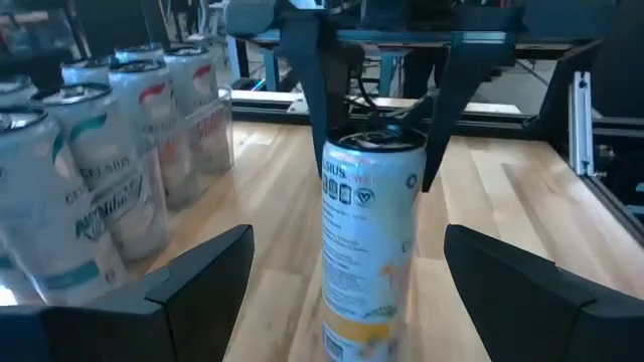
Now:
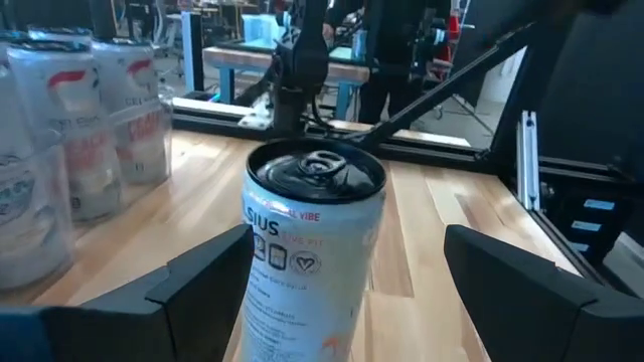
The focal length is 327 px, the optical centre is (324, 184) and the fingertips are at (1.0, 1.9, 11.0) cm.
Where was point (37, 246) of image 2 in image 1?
[146, 228]
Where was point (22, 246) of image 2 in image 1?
[138, 229]
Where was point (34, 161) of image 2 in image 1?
[140, 162]
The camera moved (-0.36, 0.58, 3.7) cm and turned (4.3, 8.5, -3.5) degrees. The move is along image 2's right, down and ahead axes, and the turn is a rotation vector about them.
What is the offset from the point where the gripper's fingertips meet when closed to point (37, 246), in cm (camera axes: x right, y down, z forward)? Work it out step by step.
In image 1: (146, 228)
Lens distortion: small
With the camera's turn undone = (146, 228) rotated by (-4.3, -8.5, 3.5) degrees = (71, 245)
Disparity in x = 71 - 37 = 34 px
Pixels from centre = 71 - 324 = -253 px
Depth = (focal length × move right - pixels from centre × move ahead) / disparity = (327 × (-0.36) - (-253) × 3.7) / 34 = (-117.72 - (-936.1)) / 34 = 818.38 / 34 = 24.1 cm
Right of the camera ≈ -21.4 cm
Down from the camera ≈ 4.7 cm
Offset = (right, down, depth) - fingertips = (-21.4, 4.7, 24.1) - (1.0, 1.9, 11.0) = (-22.4, 2.8, 13.1) cm
Between the fingers? no
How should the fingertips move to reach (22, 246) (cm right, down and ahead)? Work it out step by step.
In image 1: (138, 229)
Lens distortion: small
With the camera's turn undone = (138, 229) rotated by (-4.3, -8.5, 3.5) degrees = (61, 246)
Disparity in x = 61 - 22 = 39 px
Pixels from centre = 61 - 324 = -263 px
Depth = (focal length × move right - pixels from centre × move ahead) / disparity = (327 × (-0.36) - (-263) × 3.7) / 39 = (-117.72 - (-973.1)) / 39 = 855.38 / 39 = 21.9 cm
Right of the camera ≈ -20.5 cm
Down from the camera ≈ 4.3 cm
Offset = (right, down, depth) - fingertips = (-20.5, 4.3, 21.9) - (1.0, 1.9, 11.0) = (-21.5, 2.4, 10.9) cm
Between the fingers? no
